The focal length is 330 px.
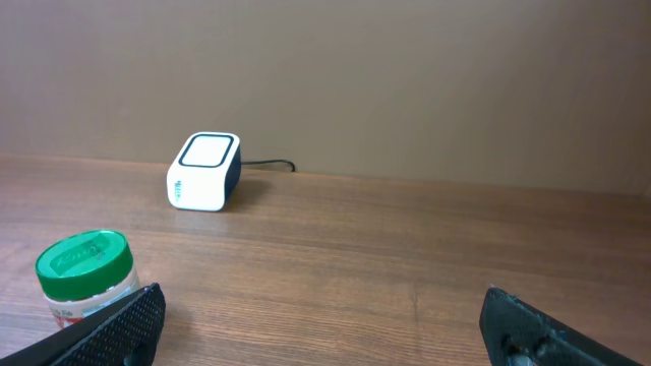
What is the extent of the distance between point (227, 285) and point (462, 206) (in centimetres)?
38.1

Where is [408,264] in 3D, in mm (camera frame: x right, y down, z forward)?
(104, 101, 401)

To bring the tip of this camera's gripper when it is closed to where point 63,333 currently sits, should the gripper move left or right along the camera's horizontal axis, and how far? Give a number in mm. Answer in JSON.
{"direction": "left", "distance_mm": 51}

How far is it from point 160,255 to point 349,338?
0.251 m

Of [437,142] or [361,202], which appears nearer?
[361,202]

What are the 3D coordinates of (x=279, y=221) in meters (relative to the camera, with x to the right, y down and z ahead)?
(-0.063, 0.057, 0.481)

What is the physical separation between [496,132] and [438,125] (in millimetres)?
101

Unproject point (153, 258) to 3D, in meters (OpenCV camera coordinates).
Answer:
(-0.205, 0.093, 0.397)

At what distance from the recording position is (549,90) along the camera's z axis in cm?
53.7

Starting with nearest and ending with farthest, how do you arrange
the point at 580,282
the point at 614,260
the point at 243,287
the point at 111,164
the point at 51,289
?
the point at 51,289 → the point at 243,287 → the point at 580,282 → the point at 614,260 → the point at 111,164

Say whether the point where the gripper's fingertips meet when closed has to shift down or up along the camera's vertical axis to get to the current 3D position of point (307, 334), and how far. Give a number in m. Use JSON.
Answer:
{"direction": "down", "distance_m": 0.107}

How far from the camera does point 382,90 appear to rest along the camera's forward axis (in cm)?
56.5

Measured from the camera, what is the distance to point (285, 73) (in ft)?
1.867

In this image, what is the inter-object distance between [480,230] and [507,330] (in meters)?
0.434

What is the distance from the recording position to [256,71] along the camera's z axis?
57.2 cm

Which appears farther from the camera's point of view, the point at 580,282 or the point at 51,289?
the point at 580,282

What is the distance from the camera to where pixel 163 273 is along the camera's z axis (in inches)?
14.71

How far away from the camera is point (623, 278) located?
39.0cm

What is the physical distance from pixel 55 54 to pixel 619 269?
0.937m

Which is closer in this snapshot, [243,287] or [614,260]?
[243,287]

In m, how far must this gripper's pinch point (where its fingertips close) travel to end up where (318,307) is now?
0.259

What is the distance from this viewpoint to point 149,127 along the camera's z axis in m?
0.638

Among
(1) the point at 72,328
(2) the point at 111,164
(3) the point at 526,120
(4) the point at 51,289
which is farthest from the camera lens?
(2) the point at 111,164

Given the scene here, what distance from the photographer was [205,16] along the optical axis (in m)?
0.542

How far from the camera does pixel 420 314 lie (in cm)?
33.0

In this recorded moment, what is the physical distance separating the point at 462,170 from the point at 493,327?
569 millimetres

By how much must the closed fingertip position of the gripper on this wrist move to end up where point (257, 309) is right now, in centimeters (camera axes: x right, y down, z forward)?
(-6.5, 9.4, 23.6)
